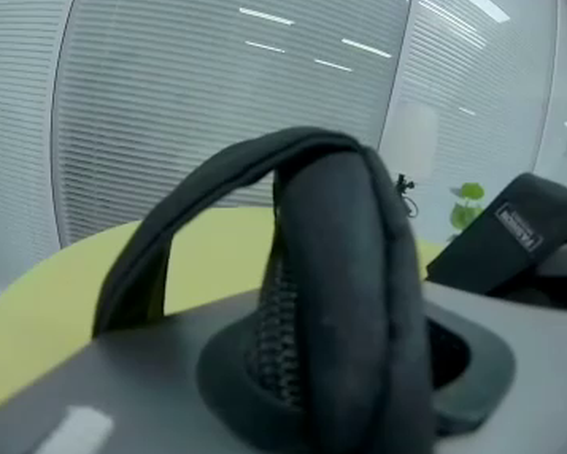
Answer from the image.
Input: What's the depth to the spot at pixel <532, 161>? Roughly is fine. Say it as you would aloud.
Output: Eighty-nine centimetres.
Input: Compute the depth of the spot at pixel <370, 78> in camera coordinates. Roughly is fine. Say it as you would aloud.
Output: Sixty-three centimetres.
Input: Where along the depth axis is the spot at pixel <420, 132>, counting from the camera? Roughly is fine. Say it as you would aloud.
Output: Forty-six centimetres.
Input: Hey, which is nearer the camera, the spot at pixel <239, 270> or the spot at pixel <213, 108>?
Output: The spot at pixel <239, 270>.
